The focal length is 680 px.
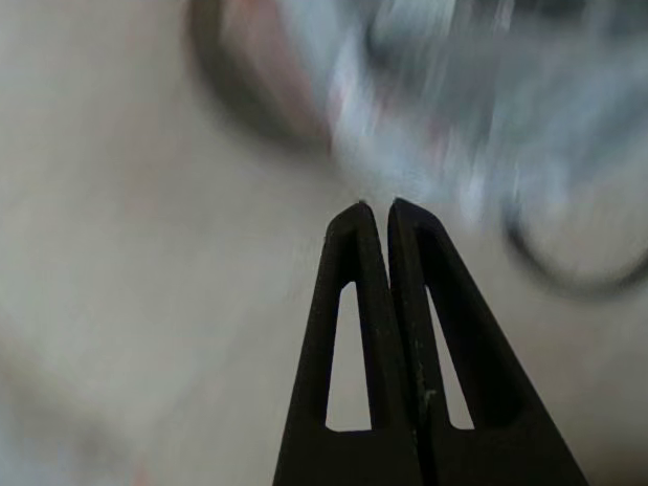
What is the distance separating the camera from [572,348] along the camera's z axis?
71.2cm

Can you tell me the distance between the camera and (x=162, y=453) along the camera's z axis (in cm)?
56.0

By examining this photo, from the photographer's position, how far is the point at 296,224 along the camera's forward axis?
601mm

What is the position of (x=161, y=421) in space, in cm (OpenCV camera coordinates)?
(-13.4, 14.7, 55.9)

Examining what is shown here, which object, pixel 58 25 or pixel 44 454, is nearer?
pixel 44 454

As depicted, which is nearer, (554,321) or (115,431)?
(115,431)

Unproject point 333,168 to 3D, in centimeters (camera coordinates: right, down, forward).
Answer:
(0.8, -6.6, 61.7)

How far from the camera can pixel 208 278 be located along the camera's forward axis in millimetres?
571

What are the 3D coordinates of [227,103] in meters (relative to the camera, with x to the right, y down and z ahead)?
(-0.081, -0.116, 0.577)

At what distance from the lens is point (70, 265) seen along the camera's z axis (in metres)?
0.529

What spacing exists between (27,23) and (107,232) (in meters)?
0.168

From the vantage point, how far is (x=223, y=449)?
0.580 meters

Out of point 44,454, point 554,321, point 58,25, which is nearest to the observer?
point 44,454

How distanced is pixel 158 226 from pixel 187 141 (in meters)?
0.074

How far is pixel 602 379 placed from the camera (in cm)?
71.4

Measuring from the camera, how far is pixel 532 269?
27.42 inches

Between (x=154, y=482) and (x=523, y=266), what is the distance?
405mm

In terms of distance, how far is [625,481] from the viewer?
2.319 ft

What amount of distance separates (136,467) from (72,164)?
0.248 metres

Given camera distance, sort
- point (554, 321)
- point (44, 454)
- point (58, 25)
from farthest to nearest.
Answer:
point (554, 321)
point (58, 25)
point (44, 454)

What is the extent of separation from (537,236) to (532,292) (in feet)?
0.190

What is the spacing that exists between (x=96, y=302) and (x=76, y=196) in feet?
0.275
